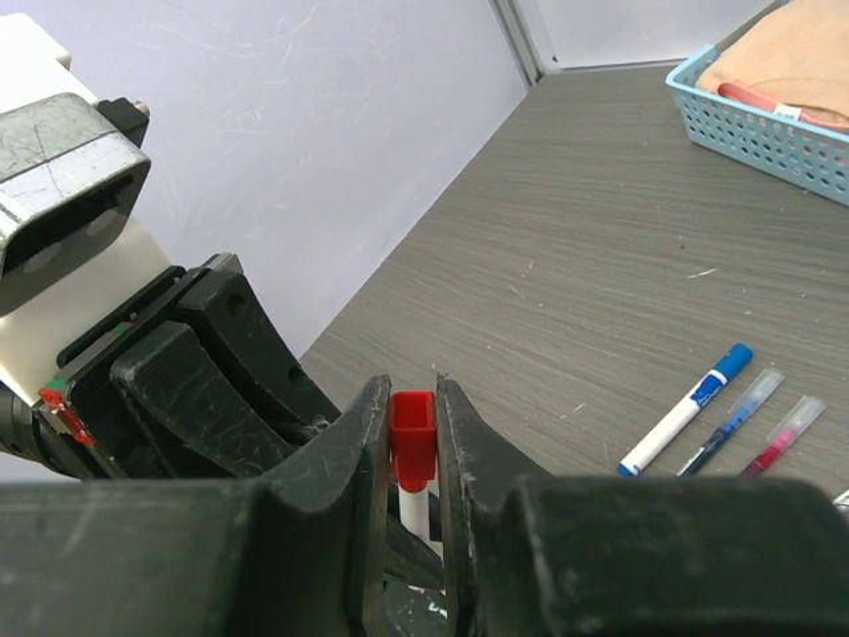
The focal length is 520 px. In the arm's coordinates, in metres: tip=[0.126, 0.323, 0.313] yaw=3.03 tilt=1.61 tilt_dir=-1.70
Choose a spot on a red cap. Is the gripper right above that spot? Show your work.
Red cap: pixel (411, 408)
Where the gripper would land: (632, 619)
Gap right in the picture ~ 0.006 m (measured in the arm's xy plane; from this camera angle, the point appears left of the landing spot)
Gap up in the picture ~ -0.013 m (measured in the arm's xy plane; from this camera angle, the point appears above the landing spot)
Picture right, in the arm's axes = (cos(yaw), sin(yaw)) = (cos(3.03), sin(3.03)) = (-0.994, 0.111)
Picture up, in the arm's axes = (-sin(yaw), cos(yaw)) = (-0.111, -0.994)
Move = gap right * picture right + gap up * picture up = 0.006 * (-0.994, 0.111) + (-0.013) * (-0.111, -0.994) = (-0.005, 0.014) m
New position = tip + move = (0.126, 0.323) + (-0.005, 0.014) = (0.121, 0.337) m
Length of the move = sqrt((-0.005)**2 + 0.014**2) = 0.015 m
Lined up (within 0.02 m)? 0.015 < 0.02, so yes
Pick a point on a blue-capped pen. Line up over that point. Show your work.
Blue-capped pen: pixel (771, 378)
Where the gripper would land: (632, 619)
Gap right in the picture ~ 0.143 m
Gap up in the picture ~ 0.144 m
Picture right, in the arm's axes = (cos(yaw), sin(yaw)) = (cos(3.03), sin(3.03)) = (-0.994, 0.111)
Picture up, in the arm's axes = (-sin(yaw), cos(yaw)) = (-0.111, -0.994)
Move = gap right * picture right + gap up * picture up = 0.143 * (-0.994, 0.111) + 0.144 * (-0.111, -0.994) = (-0.158, -0.127) m
New position = tip + move = (0.126, 0.323) + (-0.158, -0.127) = (-0.032, 0.196) m
Length of the move = sqrt((-0.158)**2 + (-0.127)**2) = 0.203 m
Lined up before moving (within 0.02 m)? 0.203 >= 0.02, so no
